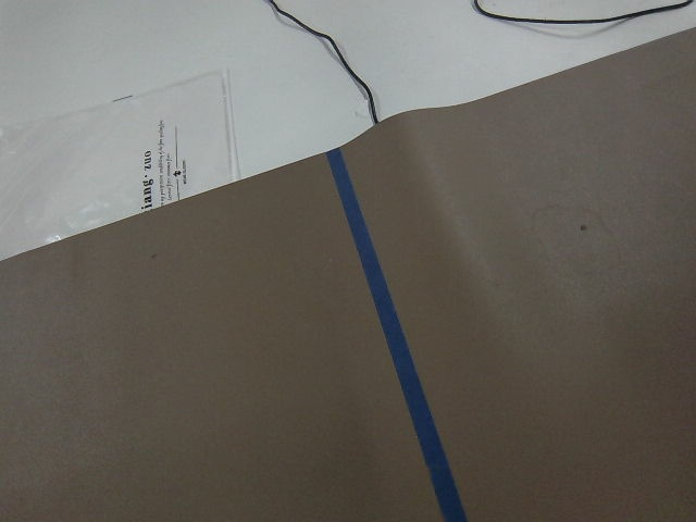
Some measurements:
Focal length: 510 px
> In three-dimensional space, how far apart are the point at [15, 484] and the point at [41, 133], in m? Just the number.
0.435
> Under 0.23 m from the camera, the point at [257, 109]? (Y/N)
N
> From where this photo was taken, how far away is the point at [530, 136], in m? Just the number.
0.323
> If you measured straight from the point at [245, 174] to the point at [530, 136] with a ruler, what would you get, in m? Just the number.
0.273
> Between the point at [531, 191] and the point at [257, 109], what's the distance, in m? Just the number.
0.329
